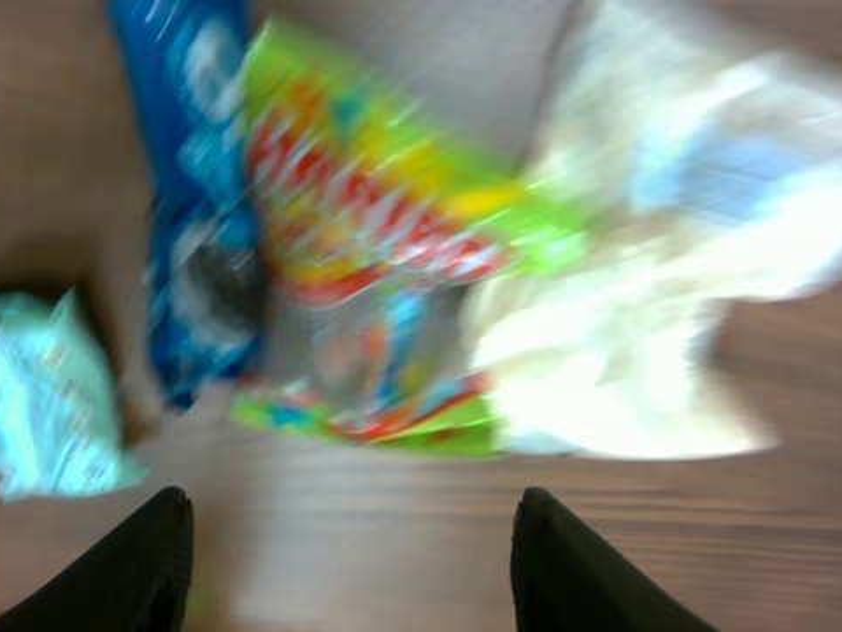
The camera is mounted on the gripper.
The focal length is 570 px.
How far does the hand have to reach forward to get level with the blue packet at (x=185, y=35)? 14.8cm
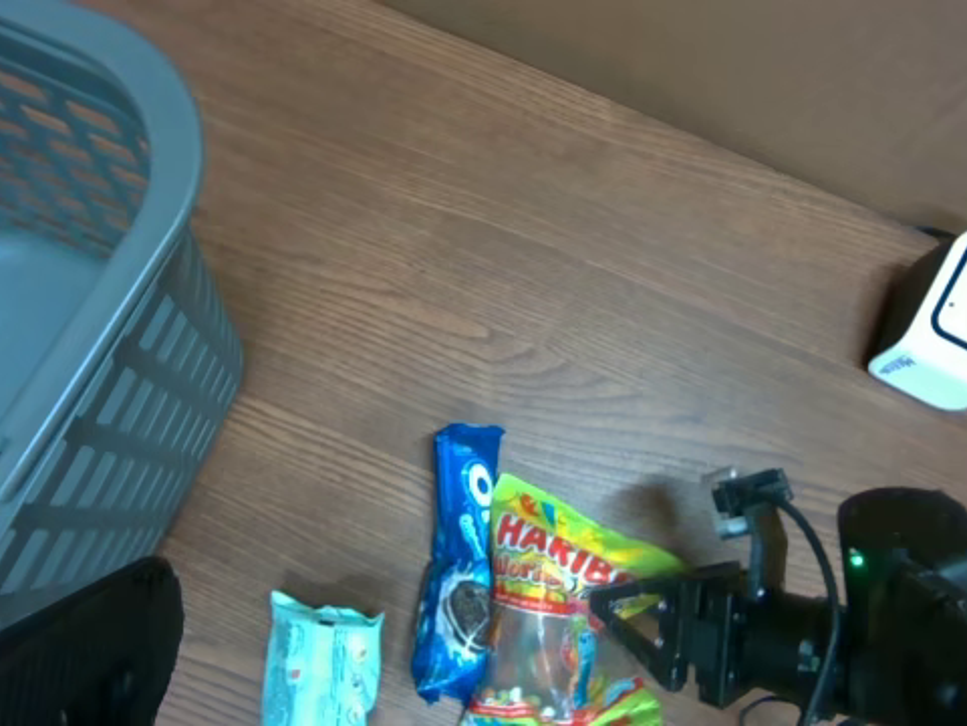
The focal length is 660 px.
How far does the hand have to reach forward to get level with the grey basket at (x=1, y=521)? 9.6cm
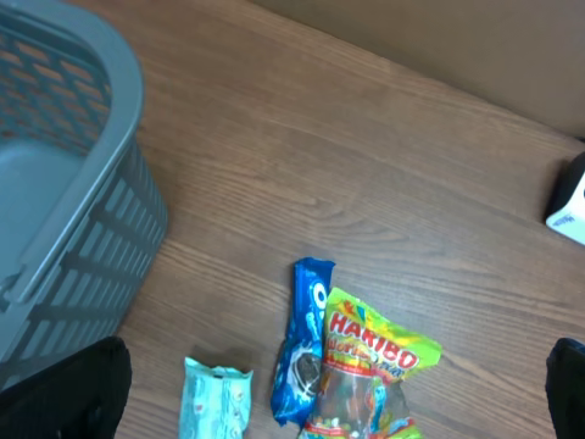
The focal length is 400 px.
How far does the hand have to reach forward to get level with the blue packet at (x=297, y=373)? 25.0cm
